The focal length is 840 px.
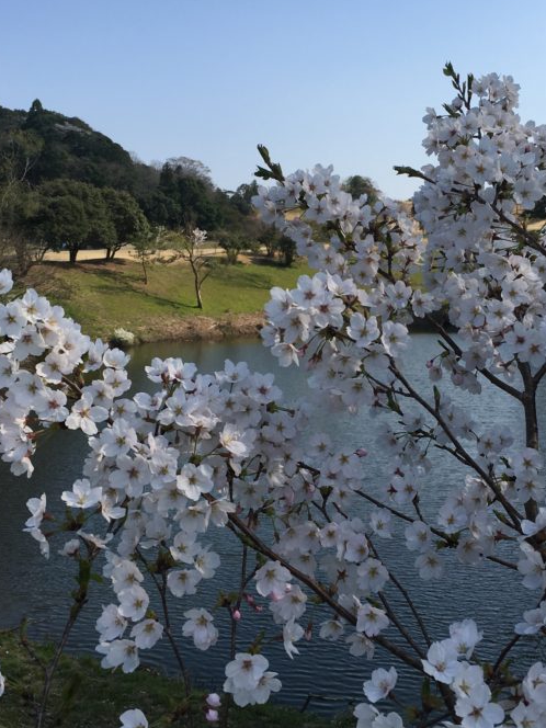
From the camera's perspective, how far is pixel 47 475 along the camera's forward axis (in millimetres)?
16941

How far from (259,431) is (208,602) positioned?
7826 millimetres

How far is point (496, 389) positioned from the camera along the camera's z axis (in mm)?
23461

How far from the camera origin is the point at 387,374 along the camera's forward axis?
12.6ft

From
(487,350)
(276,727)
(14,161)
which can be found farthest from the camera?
(14,161)

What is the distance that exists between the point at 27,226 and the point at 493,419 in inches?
1091

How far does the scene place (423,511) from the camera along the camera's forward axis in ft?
45.5

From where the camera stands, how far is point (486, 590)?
36.0 feet

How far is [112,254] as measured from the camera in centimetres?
4712

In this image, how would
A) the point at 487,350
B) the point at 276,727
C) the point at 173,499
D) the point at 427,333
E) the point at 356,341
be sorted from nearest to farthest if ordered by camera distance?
the point at 173,499 → the point at 356,341 → the point at 487,350 → the point at 276,727 → the point at 427,333

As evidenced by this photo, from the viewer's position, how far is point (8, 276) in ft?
8.56

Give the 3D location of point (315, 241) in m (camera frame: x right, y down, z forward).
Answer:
(0.23, -0.67, 4.55)

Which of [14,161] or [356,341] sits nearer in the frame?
[356,341]

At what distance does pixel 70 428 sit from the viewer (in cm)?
279

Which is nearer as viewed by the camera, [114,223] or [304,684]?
[304,684]

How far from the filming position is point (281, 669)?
9496 millimetres

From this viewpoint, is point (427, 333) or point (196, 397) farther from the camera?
point (427, 333)

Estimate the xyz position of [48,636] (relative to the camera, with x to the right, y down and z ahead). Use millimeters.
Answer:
(-2661, 3232, 10096)

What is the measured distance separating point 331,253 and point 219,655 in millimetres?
6850

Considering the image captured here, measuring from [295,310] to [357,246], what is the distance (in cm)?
131

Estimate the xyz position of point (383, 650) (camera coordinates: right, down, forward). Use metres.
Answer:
(1.28, 3.33, 9.81)

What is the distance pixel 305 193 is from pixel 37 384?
202 centimetres

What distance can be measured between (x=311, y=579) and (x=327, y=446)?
0.71 metres
